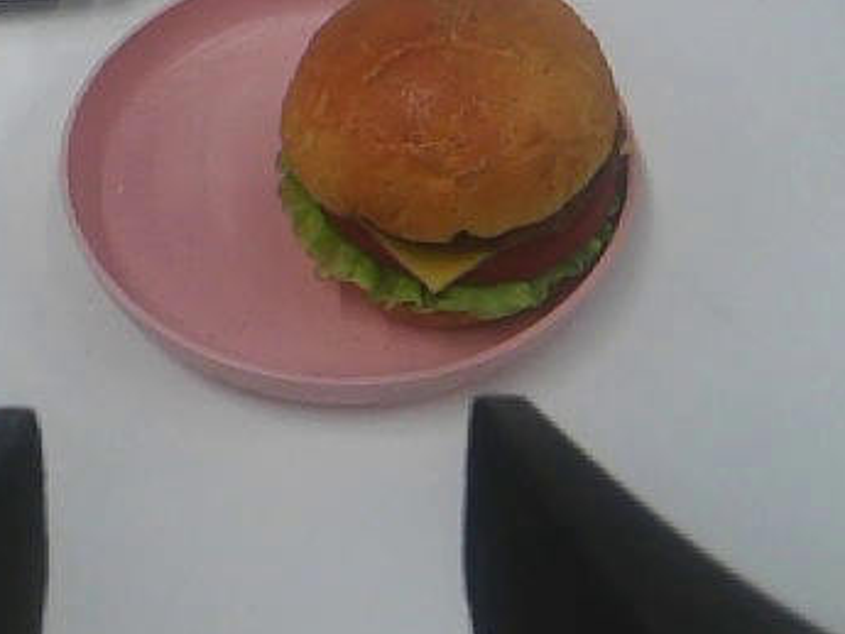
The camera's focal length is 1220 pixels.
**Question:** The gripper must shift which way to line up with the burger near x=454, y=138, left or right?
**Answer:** Right, I think.

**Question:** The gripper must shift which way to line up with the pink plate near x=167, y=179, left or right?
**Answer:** Left, I think.

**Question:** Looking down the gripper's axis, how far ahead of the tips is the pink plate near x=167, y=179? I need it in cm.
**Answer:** Around 33.2 centimeters forward.

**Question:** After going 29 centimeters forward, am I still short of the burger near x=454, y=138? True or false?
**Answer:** false

